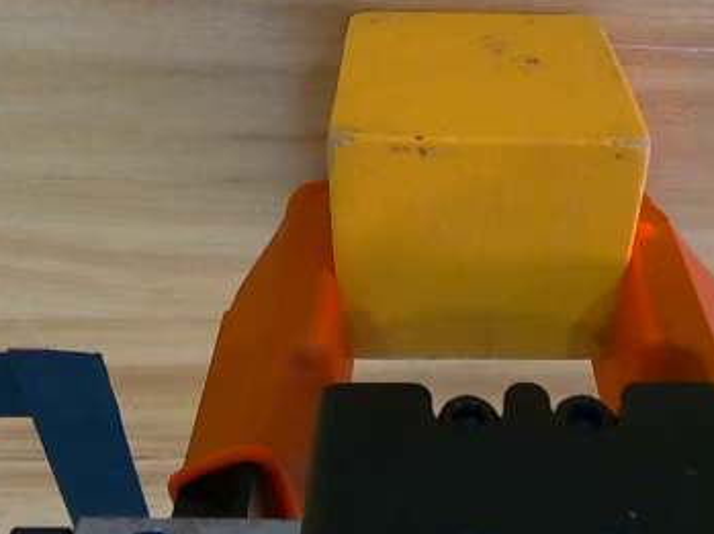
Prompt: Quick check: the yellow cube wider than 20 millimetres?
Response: yes

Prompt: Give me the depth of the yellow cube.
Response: I'd estimate 103 millimetres.

